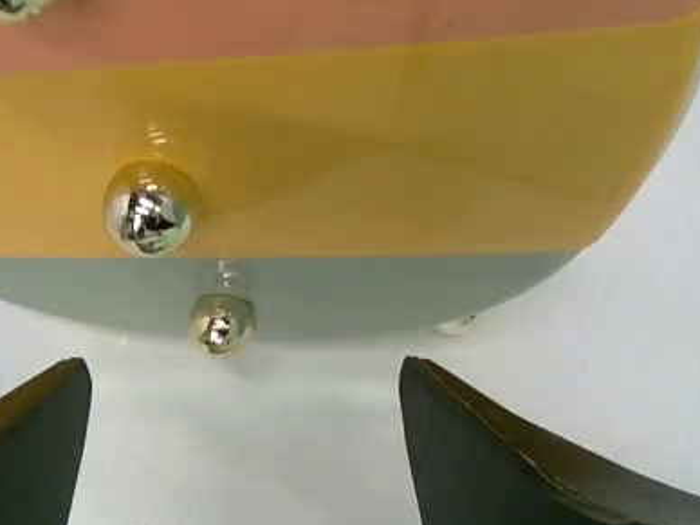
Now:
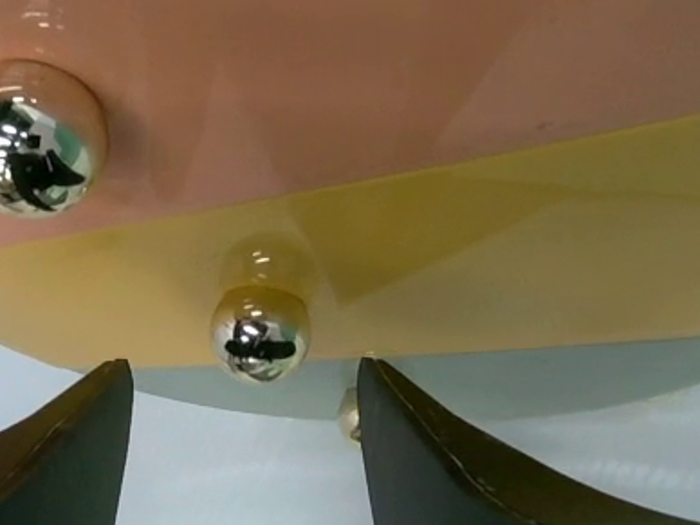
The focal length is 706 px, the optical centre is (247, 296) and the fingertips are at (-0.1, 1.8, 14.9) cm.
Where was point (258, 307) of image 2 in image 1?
[154, 182]
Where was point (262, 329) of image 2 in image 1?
[157, 202]
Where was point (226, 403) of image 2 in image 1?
[59, 308]
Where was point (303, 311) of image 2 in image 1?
[195, 192]
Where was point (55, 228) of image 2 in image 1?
out of view
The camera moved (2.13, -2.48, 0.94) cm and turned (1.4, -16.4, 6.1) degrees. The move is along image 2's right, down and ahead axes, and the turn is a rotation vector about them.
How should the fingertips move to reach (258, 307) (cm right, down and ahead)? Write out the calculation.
In image 1: (154, 182)
Lens distortion: small
Without the rotation = (154, 182) rotated by (-1.4, 16.4, -6.1) degrees = (346, 199)
Disparity in y = 199 − 307 = -108 px
Pixels from centre = 199 − 296 = -97 px
Depth = (focal length × move down − pixels from centre × move ahead) ÷ disparity = (706 × (-2.48) − (-97) × 0.94) ÷ (-108) = (-1750.88 − (-91.18)) ÷ (-108) = -1659.7 ÷ (-108) = 15.4 cm
Right of the camera = (x − centre x) × depth ÷ focal length = (258 − 247) × 15.4 ÷ 706 = 0.2 cm
Down from the camera = (y − centre y) × depth ÷ focal length = (307 − 296) × 15.4 ÷ 706 = 0.2 cm
From the fingertips = (right, down, depth) − fingertips = (0.2, 0.2, 15.4) − (-0.1, 1.8, 14.9) = (0.3, -1.6, 0.5) cm
Is that point where the fingertips would close? maybe
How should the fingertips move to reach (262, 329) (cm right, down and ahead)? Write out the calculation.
In image 1: (157, 202)
Lens distortion: small
Without the rotation = (157, 202) rotated by (-1.4, 16.4, -6.1) degrees = (351, 219)
Disparity in y = 219 − 329 = -110 px
Pixels from centre = 219 − 296 = -77 px
Depth = (focal length × move down − pixels from centre × move ahead) ÷ disparity = (706 × (-2.48) − (-77) × 0.94) ÷ (-110) = (-1750.88 − (-72.38)) ÷ (-110) = -1678.5 ÷ (-110) = 15.3 cm
Right of the camera = (x − centre x) × depth ÷ focal length = (262 − 247) × 15.3 ÷ 706 = 0.3 cm
Down from the camera = (y − centre y) × depth ÷ focal length = (329 − 296) × 15.3 ÷ 706 = 0.7 cm
From the fingertips = (right, down, depth) − fingertips = (0.3, 0.7, 15.3) − (-0.1, 1.8, 14.9) = (0.4, -1.1, 0.4) cm
Is that point where the fingertips would close? maybe
